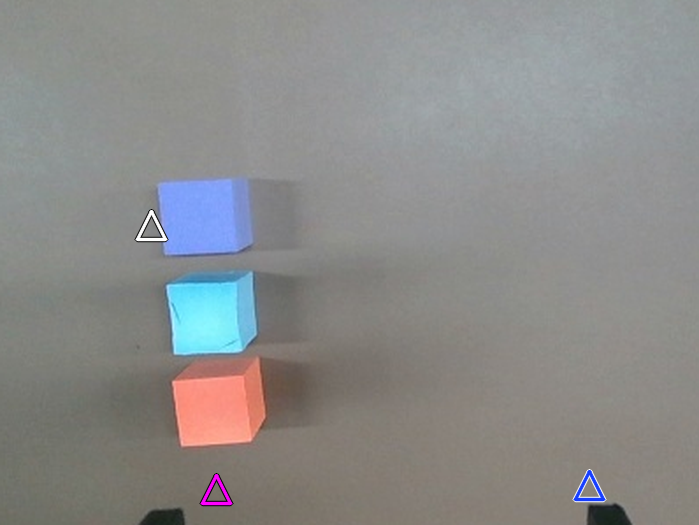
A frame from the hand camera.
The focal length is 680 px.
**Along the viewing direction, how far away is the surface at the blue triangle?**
About 25.4 inches.

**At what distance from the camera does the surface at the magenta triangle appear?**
It's roughly 26.8 inches from the lens.

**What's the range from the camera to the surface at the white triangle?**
It's roughly 25.4 inches from the lens.

